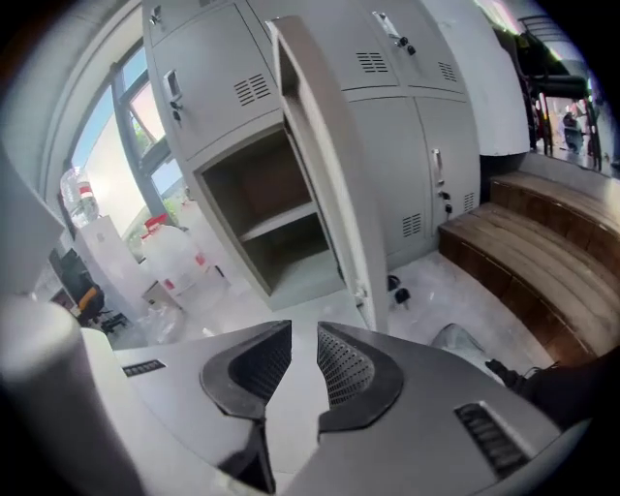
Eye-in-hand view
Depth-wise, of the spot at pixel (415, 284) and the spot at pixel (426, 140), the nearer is the spot at pixel (426, 140).
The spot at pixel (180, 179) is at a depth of 875 mm.
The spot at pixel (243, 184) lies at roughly 507 mm from the camera.
